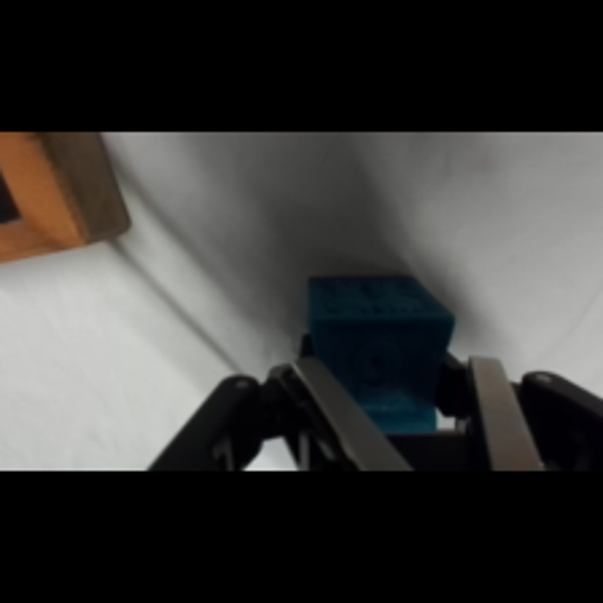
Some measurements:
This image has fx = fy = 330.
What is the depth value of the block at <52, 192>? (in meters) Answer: Approx. 0.120 meters.
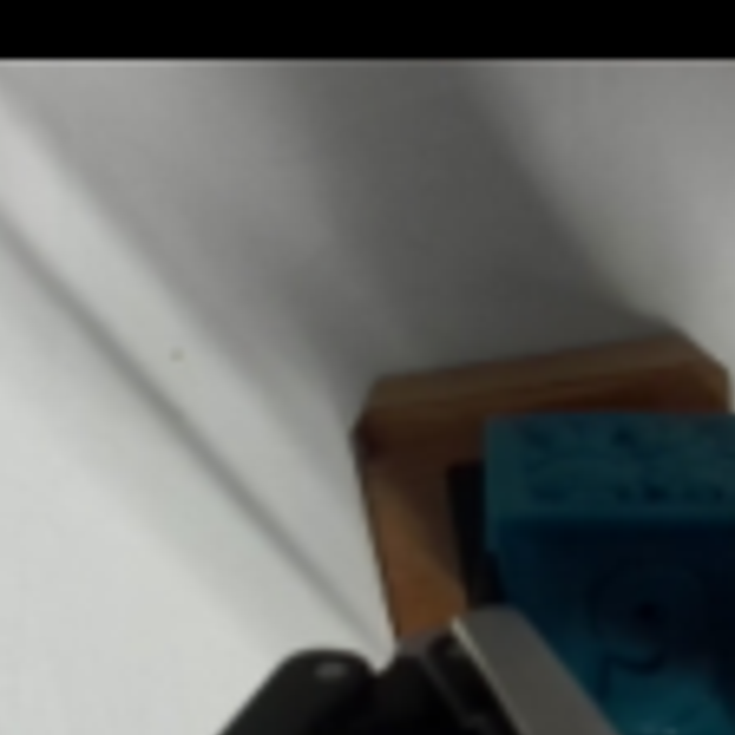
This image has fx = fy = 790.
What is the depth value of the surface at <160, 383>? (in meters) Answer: Approx. 0.228 meters.
